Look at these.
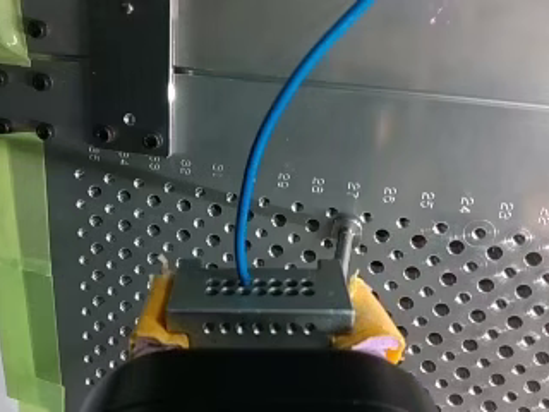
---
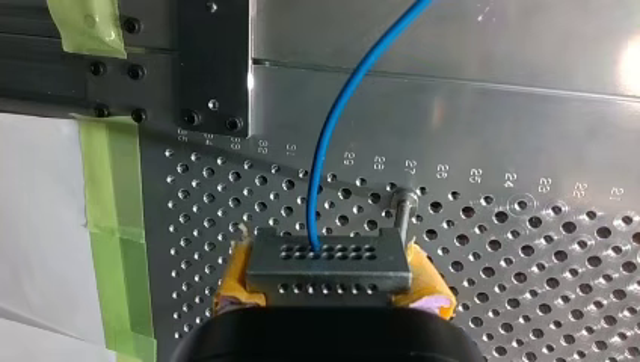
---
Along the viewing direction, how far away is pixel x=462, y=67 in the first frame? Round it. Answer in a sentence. That's 26 centimetres.
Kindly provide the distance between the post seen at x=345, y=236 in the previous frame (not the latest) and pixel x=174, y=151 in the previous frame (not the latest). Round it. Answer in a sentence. My estimate is 11 centimetres.
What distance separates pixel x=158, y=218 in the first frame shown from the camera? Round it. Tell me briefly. About 32 centimetres from the camera.
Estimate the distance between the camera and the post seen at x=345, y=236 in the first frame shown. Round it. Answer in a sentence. The depth is 29 centimetres.
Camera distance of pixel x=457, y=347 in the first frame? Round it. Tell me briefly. Somewhere near 31 centimetres.
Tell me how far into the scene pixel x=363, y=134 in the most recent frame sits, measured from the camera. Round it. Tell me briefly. Depth: 29 centimetres.
